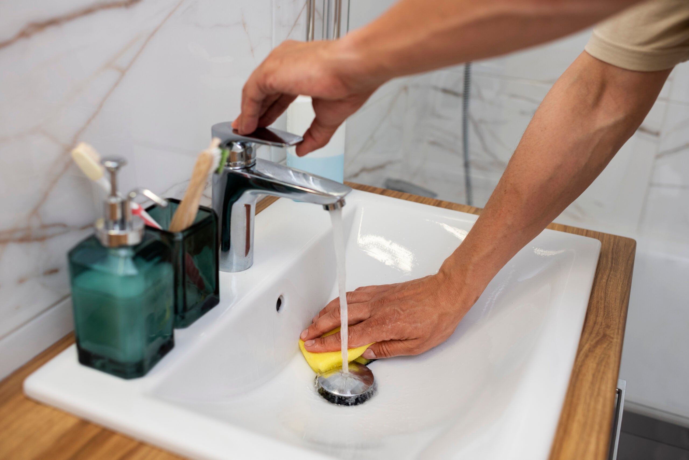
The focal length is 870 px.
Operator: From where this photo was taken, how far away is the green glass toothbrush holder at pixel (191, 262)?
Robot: 28.4 inches
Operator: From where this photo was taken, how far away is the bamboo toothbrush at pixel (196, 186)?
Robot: 26.9 inches
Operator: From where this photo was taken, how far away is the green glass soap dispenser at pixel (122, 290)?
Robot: 25.3 inches
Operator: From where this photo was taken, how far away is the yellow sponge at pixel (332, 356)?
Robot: 33.0 inches
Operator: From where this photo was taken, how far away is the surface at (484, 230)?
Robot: 33.2 inches
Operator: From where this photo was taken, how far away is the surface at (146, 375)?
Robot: 26.6 inches
